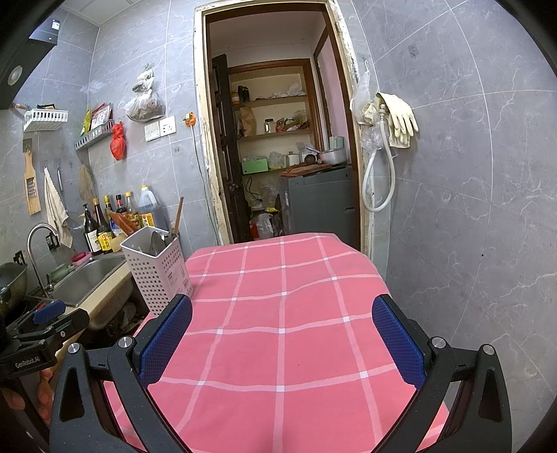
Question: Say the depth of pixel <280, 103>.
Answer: 1.97 meters

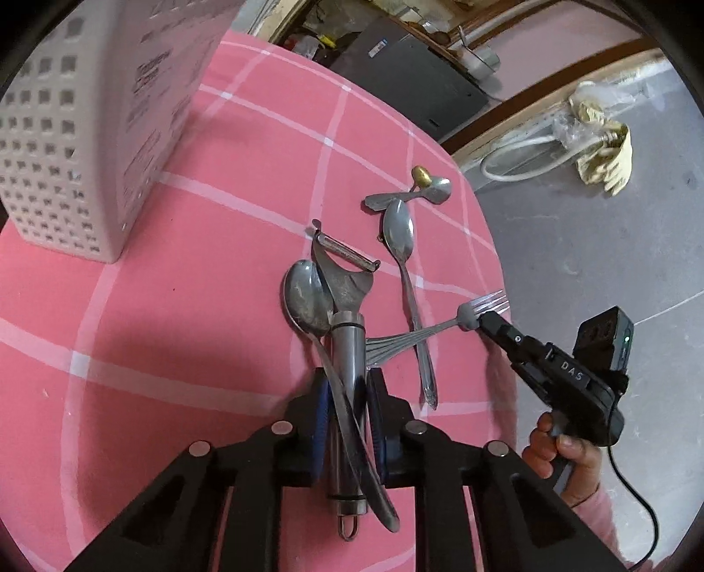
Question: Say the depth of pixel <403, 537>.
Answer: 0.13 meters

